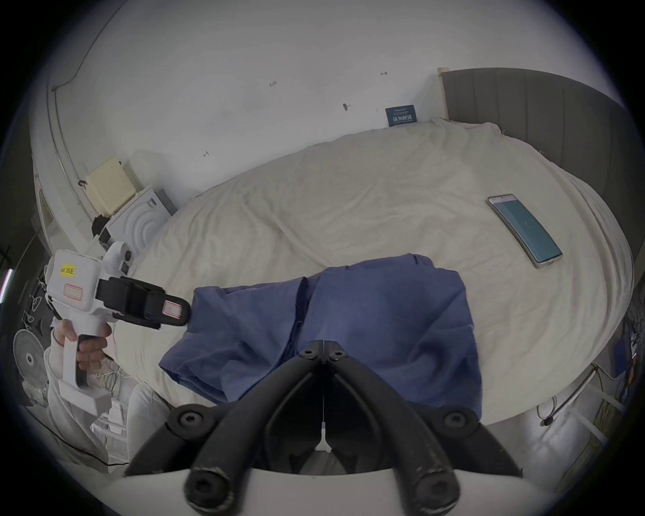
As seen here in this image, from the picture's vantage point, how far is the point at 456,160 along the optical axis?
1.172 feet

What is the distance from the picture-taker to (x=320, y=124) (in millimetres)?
934

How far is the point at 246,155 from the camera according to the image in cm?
107.7

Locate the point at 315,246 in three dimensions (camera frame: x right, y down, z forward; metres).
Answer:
(-0.011, -0.020, 0.319)

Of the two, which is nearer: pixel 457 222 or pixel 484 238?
pixel 484 238

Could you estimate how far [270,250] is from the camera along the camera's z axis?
1.166 feet

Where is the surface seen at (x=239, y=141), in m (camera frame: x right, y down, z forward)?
(-0.537, -0.752, 1.008)

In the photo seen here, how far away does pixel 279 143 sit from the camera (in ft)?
3.352

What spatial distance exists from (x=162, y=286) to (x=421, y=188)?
0.701m

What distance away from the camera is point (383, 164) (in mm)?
456

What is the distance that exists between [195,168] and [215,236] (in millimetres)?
1104

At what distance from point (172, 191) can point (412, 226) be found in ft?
6.026

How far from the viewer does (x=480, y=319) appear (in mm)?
153

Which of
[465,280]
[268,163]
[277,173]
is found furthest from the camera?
[268,163]

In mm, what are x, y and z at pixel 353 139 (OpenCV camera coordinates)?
(148, -563, 790)

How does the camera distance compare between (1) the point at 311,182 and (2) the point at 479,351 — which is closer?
(2) the point at 479,351

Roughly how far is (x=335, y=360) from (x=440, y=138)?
72.0 cm

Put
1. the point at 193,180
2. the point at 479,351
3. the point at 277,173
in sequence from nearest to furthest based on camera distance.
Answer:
the point at 479,351
the point at 277,173
the point at 193,180

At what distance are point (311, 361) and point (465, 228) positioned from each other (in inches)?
11.37

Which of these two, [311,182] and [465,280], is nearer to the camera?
[465,280]

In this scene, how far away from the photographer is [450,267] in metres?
0.209

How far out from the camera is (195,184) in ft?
4.020

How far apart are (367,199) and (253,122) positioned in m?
1.041
